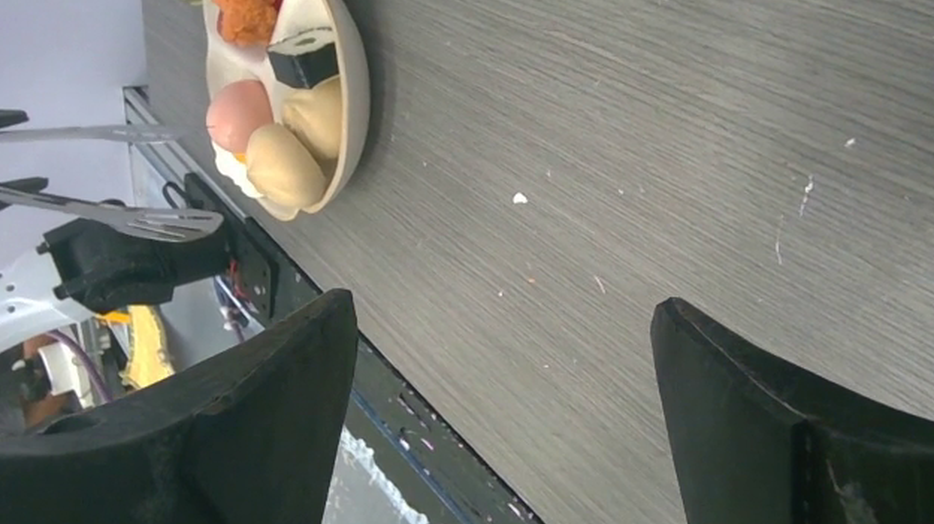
Query: If only the left half of the picture were blacked out, would the cream plate at x=314, y=8 be mostly blacked out too?
Result: yes
Query: In the picture, is moving to the pink egg at x=239, y=112 from the centre a move away from or towards the left edge?
Result: towards
Query: Sweeping your eyes across from the left edge, would the pink egg at x=239, y=112 be seen after or before the midpoint?
Result: before
